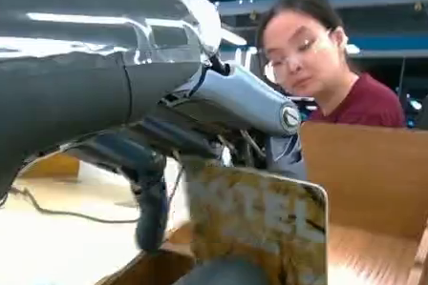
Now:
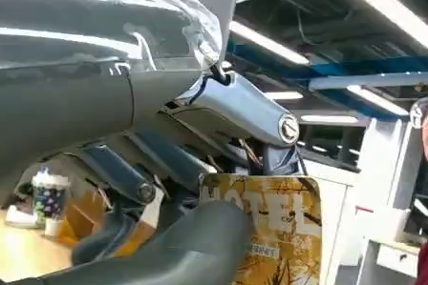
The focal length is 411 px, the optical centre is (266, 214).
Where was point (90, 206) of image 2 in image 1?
out of view
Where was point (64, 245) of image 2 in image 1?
out of view
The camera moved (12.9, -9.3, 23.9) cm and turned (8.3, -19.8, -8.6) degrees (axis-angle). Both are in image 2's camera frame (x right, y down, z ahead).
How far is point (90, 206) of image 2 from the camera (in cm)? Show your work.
In image 1: out of view, so can't triangulate
Estimated depth ≈ 88.6 cm
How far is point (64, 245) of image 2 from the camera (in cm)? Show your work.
In image 1: out of view, so can't triangulate
Estimated depth ≈ 89.0 cm
